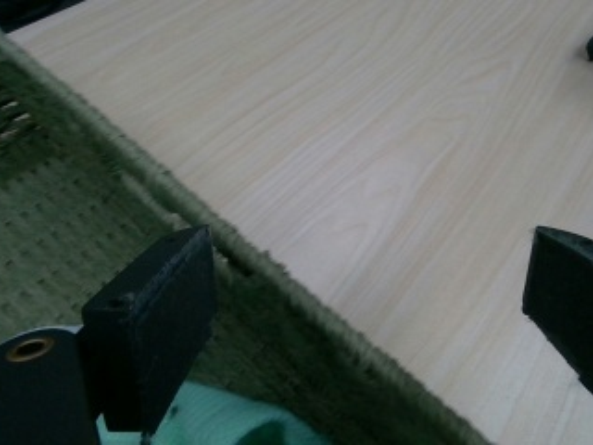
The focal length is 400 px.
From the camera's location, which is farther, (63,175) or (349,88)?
(349,88)

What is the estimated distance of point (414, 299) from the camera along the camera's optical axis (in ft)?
0.788

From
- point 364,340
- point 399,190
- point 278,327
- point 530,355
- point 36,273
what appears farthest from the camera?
point 399,190

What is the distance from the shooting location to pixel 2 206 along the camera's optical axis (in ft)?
0.908

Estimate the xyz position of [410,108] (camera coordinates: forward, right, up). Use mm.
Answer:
(331, 96, 96)

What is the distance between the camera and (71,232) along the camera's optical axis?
26.5 cm

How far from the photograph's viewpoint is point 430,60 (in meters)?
0.366

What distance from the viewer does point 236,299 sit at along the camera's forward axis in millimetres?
193

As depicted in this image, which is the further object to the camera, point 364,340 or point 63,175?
point 63,175

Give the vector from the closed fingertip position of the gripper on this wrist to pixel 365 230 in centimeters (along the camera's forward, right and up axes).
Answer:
(15.5, 2.6, 0.2)

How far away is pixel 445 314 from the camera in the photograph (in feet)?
0.771

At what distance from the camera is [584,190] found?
28.3cm

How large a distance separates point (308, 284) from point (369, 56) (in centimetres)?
23.6

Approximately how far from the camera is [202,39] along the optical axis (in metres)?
0.382

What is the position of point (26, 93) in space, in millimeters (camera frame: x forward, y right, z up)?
(229, -143, 69)

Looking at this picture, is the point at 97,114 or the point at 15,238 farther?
the point at 15,238

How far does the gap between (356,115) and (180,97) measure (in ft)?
0.476

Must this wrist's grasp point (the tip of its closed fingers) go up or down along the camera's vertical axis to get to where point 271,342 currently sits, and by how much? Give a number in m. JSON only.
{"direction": "down", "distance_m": 0.054}

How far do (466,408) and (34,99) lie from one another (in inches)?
10.95

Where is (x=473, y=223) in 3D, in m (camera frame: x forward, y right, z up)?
(0.269, 0.123, -0.001)

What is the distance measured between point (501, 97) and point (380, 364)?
0.319 meters

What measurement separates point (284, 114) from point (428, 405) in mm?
269

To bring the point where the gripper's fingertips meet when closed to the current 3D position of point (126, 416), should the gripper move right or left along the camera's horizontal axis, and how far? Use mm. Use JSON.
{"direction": "left", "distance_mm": 49}

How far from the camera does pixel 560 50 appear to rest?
376 millimetres

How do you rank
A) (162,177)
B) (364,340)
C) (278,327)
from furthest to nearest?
1. (278,327)
2. (162,177)
3. (364,340)

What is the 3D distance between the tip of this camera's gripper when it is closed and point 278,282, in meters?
0.029

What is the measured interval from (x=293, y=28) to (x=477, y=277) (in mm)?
292
